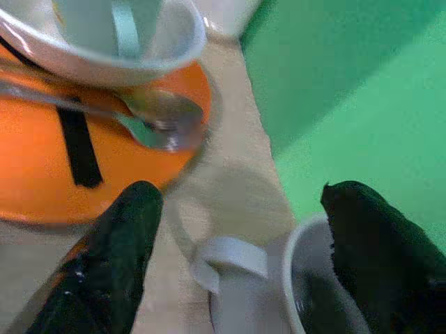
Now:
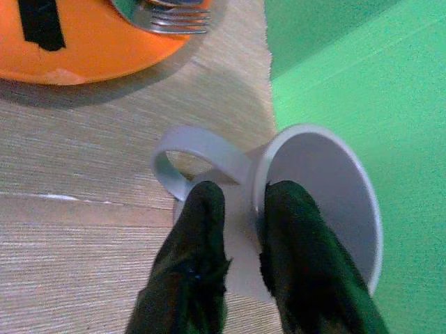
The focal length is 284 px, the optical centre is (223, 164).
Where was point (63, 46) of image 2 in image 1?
[102, 180]
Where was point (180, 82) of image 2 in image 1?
[195, 183]
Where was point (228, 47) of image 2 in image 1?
[231, 141]
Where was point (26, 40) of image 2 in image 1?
[76, 185]
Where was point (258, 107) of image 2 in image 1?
[267, 186]
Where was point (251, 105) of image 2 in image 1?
[260, 186]
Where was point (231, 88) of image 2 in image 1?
[239, 176]
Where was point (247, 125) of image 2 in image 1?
[260, 205]
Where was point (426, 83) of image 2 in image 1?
[402, 151]
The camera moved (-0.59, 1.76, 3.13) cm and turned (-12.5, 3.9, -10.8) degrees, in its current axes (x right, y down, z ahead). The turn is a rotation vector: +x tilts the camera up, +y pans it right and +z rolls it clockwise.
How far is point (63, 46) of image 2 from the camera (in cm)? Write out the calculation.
Same point in image 1: (102, 180)
Lens distortion: small
Corrected for the turn = (102, 180) rotated by (12.5, -3.9, 10.8) degrees = (81, 91)
Shift in y = 91 - 46 = 45 px
Pixels from centre = 91 - 164 = -73 px
Depth = (focal length * move down - pixels from centre * move ahead) / shift = (284 * 1.76 - (-73) * 3.13) / 45 = (499.84 - (-228.49)) / 45 = 728.33 / 45 = 16.2 cm
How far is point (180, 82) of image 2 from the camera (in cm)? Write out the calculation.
Same point in image 1: (195, 183)
Lens distortion: small
Corrected for the turn = (195, 183) rotated by (12.5, -3.9, 10.8) degrees = (178, 113)
Shift in y = 113 - 82 = 31 px
Pixels from centre = 113 - 164 = -51 px
Depth = (focal length * move down - pixels from centre * move ahead) / shift = (284 * 1.76 - (-51) * 3.13) / 31 = (499.84 - (-159.63)) / 31 = 659.47 / 31 = 21.3 cm
